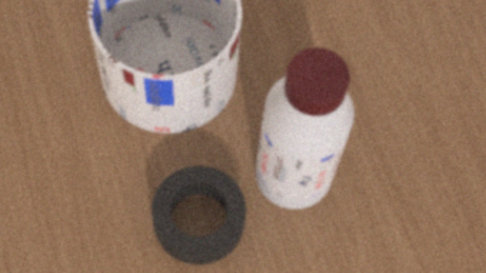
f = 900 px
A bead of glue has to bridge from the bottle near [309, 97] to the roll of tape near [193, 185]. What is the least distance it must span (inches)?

0.6 inches

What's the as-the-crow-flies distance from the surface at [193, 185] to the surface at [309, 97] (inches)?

4.6 inches

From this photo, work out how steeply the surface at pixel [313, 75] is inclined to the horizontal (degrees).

0 degrees

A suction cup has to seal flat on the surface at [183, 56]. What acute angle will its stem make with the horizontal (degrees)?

90 degrees

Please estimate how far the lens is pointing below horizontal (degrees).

65 degrees

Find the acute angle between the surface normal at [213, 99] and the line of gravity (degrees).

89 degrees

